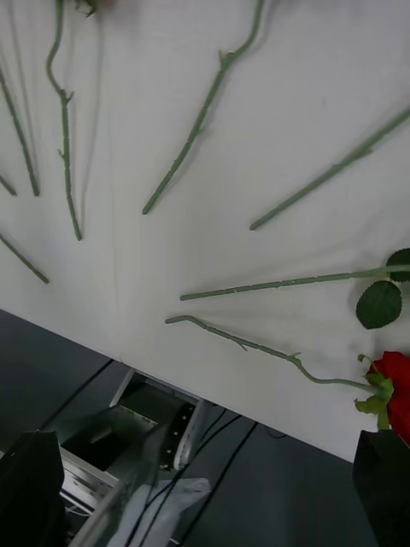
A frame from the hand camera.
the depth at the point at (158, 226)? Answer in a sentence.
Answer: From the lens, the point at (158, 226) is about 14.5 in away.
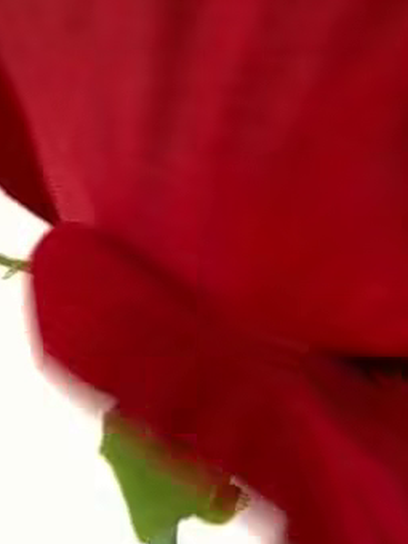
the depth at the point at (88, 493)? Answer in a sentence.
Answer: From the lens, the point at (88, 493) is about 11.7 in away.
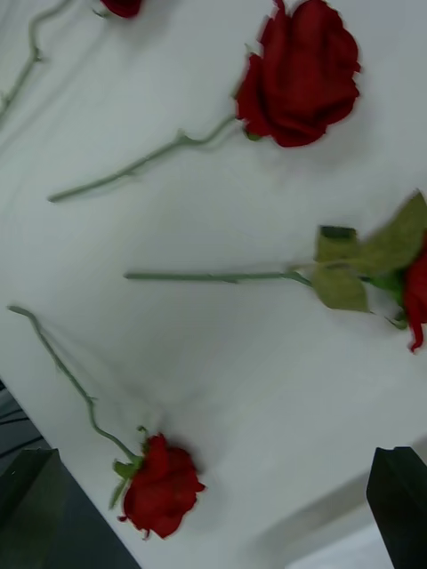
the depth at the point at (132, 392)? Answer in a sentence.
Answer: From the lens, the point at (132, 392) is about 14.9 in away.
